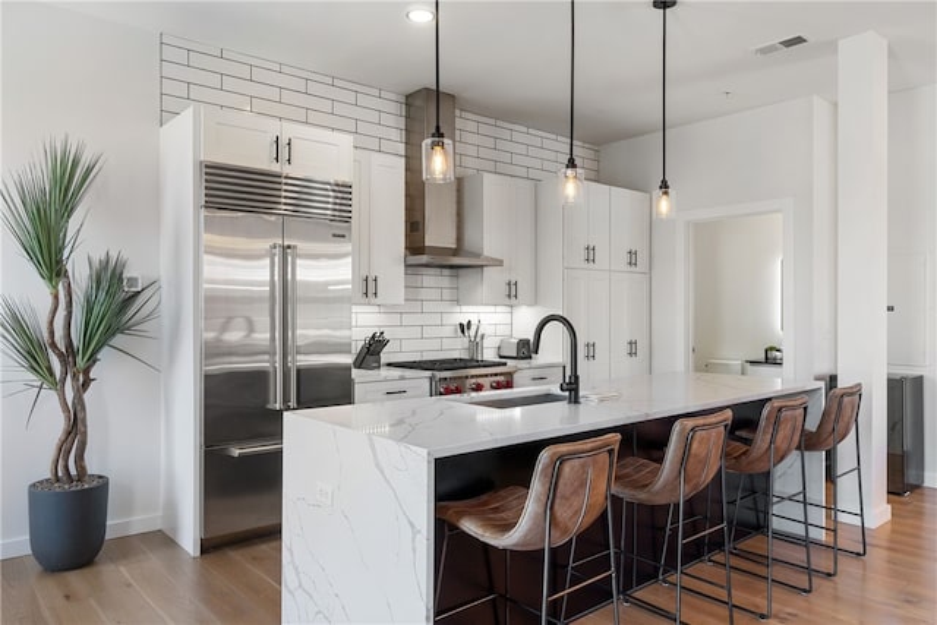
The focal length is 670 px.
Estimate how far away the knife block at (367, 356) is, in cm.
484.0
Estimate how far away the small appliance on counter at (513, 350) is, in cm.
554.7
